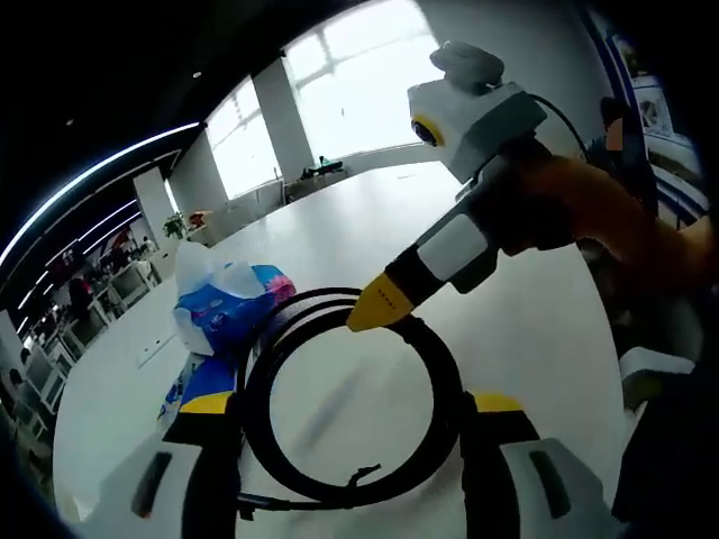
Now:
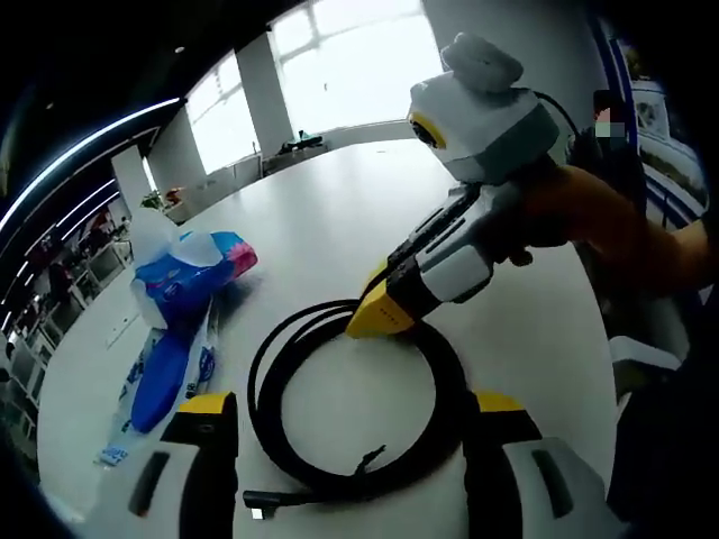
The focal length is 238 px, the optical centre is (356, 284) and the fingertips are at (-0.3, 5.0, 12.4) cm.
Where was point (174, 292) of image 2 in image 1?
[221, 322]
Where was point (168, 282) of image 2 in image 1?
[212, 311]
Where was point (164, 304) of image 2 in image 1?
[211, 333]
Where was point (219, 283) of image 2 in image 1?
[261, 314]
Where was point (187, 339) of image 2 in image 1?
[232, 367]
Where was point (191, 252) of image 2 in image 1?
[233, 283]
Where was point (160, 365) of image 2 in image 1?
[203, 389]
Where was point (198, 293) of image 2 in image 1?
[242, 323]
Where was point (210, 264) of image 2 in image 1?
[253, 296]
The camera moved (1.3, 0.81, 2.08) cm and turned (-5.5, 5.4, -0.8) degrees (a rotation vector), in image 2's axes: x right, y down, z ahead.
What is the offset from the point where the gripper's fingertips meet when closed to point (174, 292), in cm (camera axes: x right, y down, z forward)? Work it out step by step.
Match in image 1: (221, 322)
Lens distortion: too large to triangulate
Estimated depth ≈ 16.4 cm
Right of the camera ≈ -16.0 cm
Down from the camera ≈ 0.7 cm
From the fingertips = (right, down, depth) − fingertips = (-16.0, 0.7, 16.4) − (-0.3, 5.0, 12.4) = (-15.7, -4.3, 4.0) cm
Between the fingers? no
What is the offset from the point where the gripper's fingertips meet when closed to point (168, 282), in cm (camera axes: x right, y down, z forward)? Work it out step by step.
Match in image 1: (212, 311)
Lens distortion: too large to triangulate
Estimated depth ≈ 16.5 cm
Right of the camera ≈ -16.9 cm
Down from the camera ≈ -0.3 cm
From the fingertips = (right, down, depth) − fingertips = (-16.9, -0.3, 16.5) − (-0.3, 5.0, 12.4) = (-16.6, -5.3, 4.1) cm
Between the fingers? no
